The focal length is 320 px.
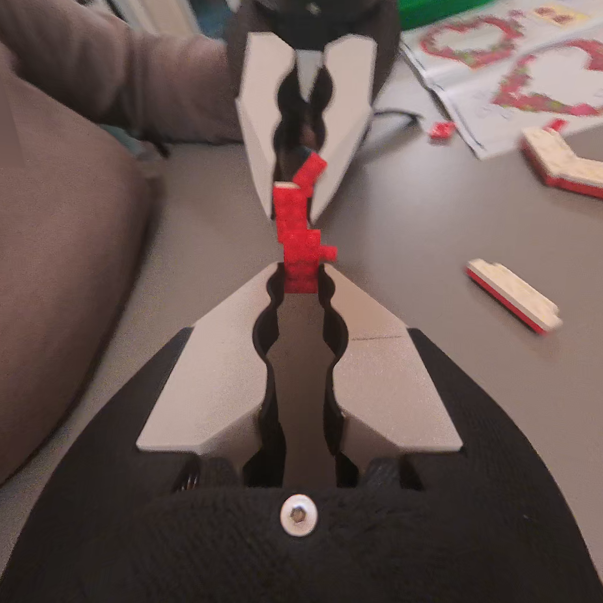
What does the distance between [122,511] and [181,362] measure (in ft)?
0.117

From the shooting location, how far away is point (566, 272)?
16.4cm

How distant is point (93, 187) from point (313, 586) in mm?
286

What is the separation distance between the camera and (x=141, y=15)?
2560 mm

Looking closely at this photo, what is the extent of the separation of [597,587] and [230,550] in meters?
0.053

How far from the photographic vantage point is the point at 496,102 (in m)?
0.250

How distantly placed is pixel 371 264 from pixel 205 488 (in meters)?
0.169

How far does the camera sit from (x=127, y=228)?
263mm

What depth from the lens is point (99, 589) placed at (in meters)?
0.044

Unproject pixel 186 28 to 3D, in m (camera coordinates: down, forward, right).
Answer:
(-2.914, 3.312, -1.216)

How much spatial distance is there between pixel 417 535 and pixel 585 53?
366 millimetres

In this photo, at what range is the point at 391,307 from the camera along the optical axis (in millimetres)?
183

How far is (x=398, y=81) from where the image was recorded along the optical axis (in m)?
0.317

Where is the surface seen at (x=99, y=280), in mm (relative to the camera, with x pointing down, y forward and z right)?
(-16, 230, -146)

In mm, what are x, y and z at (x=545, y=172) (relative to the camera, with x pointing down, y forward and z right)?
(-80, 194, 151)

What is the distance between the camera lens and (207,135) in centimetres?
35.0

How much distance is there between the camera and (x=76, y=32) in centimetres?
29.8

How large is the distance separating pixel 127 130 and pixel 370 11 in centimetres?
33.6
